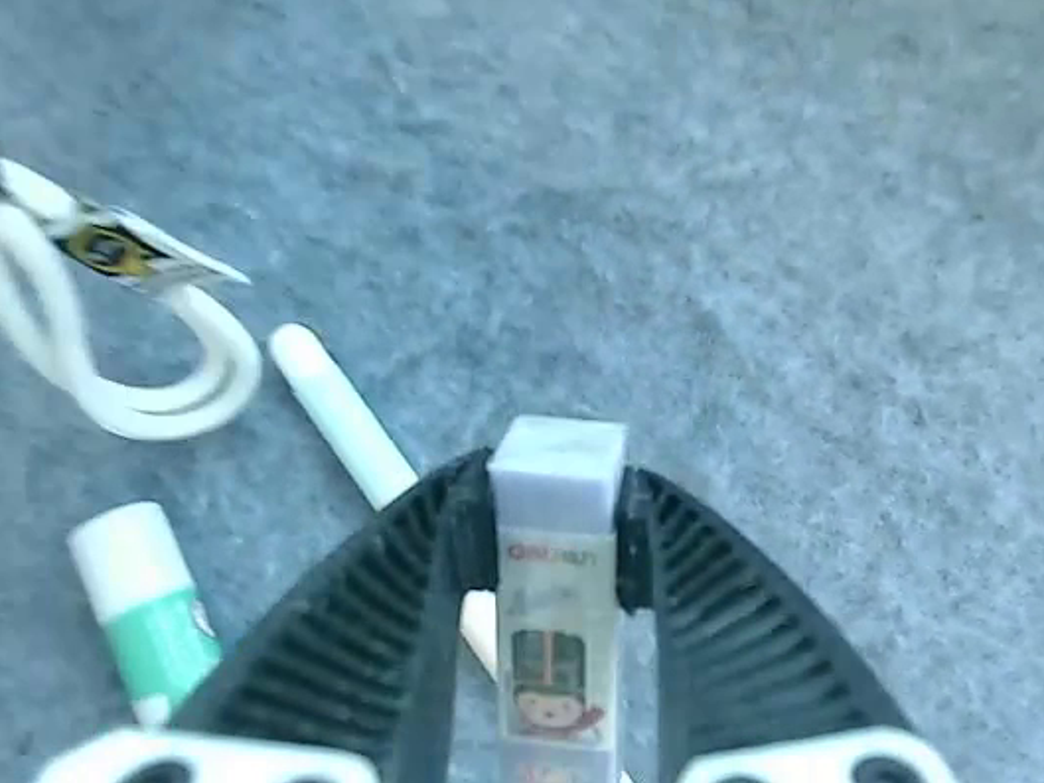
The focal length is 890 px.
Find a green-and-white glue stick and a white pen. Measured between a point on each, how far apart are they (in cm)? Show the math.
Green-and-white glue stick: at (139, 610), depth ≈ 18.7 cm
White pen: at (346, 423), depth ≈ 20.5 cm
Difference in the image plane ≈ 5.3 cm
Depth difference = 20.5 - 18.7 = 1.8 cm
Straight-line distance = √(difference in the image plane² + depth difference²) = √(5.3² + 1.8²) = 5.6 cm
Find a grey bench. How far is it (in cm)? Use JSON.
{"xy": [896, 196], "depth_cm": 22.7}
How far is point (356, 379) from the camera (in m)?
0.22
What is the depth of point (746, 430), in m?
0.21
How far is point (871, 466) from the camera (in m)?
0.21
